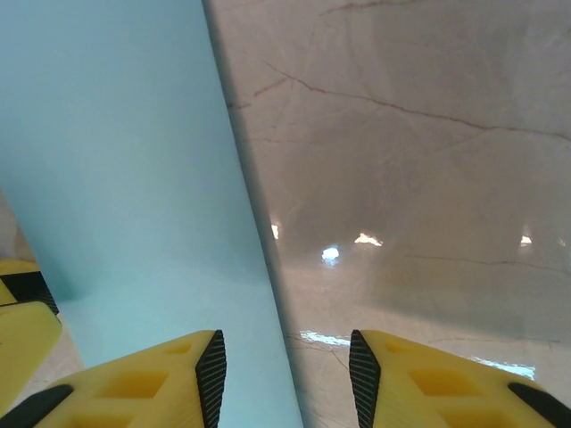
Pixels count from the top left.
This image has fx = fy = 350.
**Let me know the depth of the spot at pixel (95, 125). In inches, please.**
approx. 4.3 inches

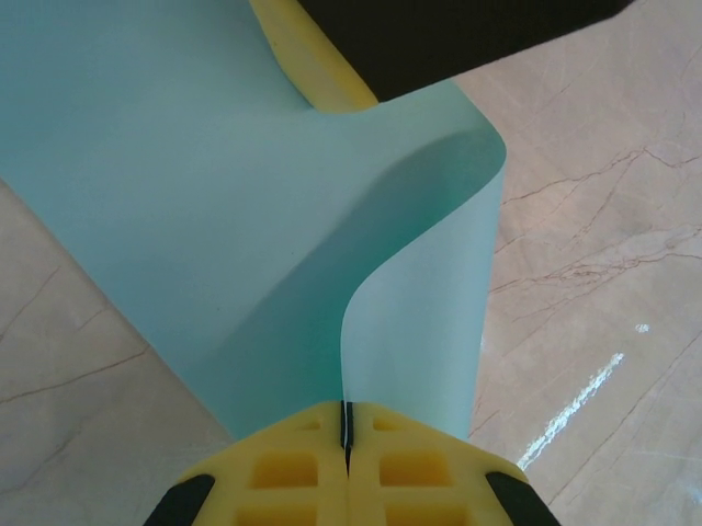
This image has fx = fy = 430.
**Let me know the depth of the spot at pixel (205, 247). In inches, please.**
approx. 3.8 inches

